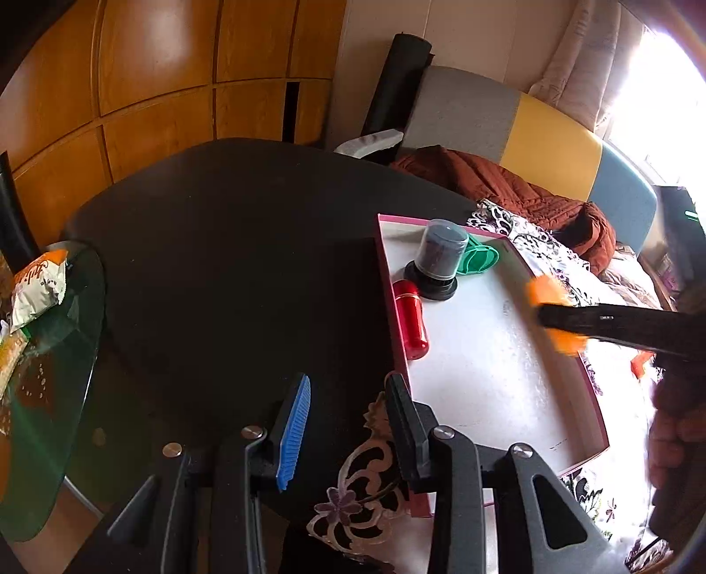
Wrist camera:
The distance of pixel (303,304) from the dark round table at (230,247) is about 12.0 cm.
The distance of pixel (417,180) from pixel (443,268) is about 32.5 cm.
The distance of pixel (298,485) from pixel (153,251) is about 30.0 cm.
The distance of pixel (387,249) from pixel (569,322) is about 20.9 cm.
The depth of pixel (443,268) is 23.8 cm.
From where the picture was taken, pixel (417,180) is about 47.8 cm away.
